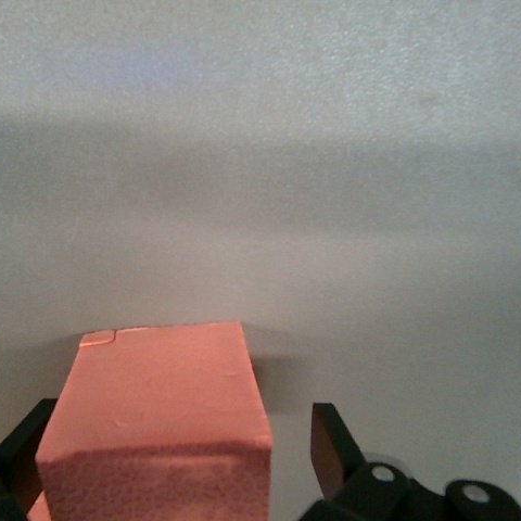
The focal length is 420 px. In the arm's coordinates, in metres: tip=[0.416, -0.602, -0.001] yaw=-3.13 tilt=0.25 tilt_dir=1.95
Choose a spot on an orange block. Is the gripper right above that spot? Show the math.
Orange block: pixel (156, 419)
Where the gripper would land: (187, 411)
Error right in the picture ≈ -0.009 m
Error up in the picture ≈ 0.037 m
Picture right, in the arm's axes = (cos(yaw), sin(yaw)) = (cos(-3.13), sin(-3.13)) = (-1.000, -0.012)
Picture up, in the arm's axes = (-sin(yaw), cos(yaw)) = (0.012, -1.000)
Move = error right × picture right + error up × picture up = -0.009 × (-1.000, -0.012) + 0.037 × (0.012, -1.000) = (0.009, -0.037) m
Goal = tip + move = (0.416, -0.602) + (0.009, -0.037) = (0.425, -0.639) m
Distance to move = √(0.009² + (-0.037)²) = 0.038 m
Lined up (within 0.02 m)? 0.038 ≥ 0.02, so no
